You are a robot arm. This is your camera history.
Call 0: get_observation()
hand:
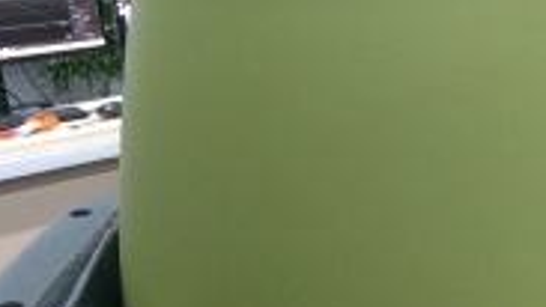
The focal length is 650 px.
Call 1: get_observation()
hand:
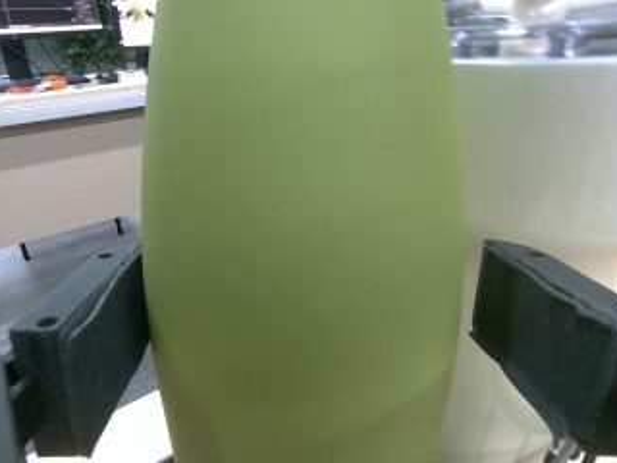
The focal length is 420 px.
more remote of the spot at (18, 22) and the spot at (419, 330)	the spot at (18, 22)
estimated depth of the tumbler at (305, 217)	6.4 centimetres
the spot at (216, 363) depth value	7.3 centimetres
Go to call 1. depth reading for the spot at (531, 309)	8.4 centimetres
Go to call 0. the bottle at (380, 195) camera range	6.1 centimetres
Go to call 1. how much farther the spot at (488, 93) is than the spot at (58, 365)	4.7 centimetres
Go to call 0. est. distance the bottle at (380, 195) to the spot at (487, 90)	1.4 centimetres
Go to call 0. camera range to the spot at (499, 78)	6.0 centimetres
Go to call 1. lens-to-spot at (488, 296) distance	9.7 centimetres
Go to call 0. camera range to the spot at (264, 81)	6.2 centimetres
